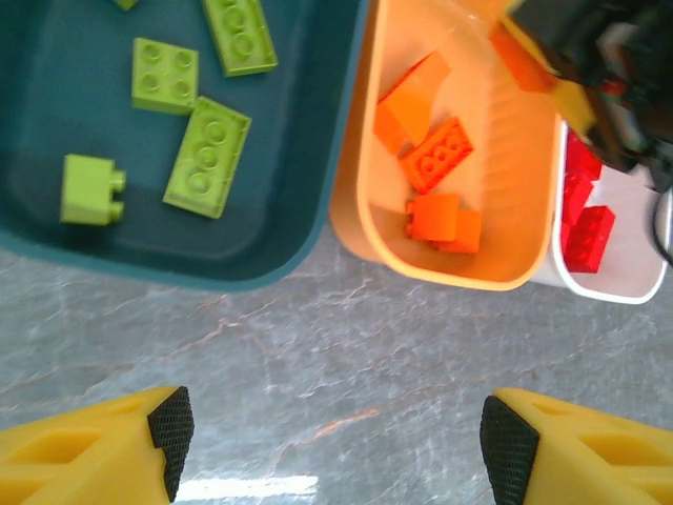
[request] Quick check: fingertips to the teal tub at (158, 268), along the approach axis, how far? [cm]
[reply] 9.3 cm
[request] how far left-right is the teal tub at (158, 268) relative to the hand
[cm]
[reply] left 8.0 cm
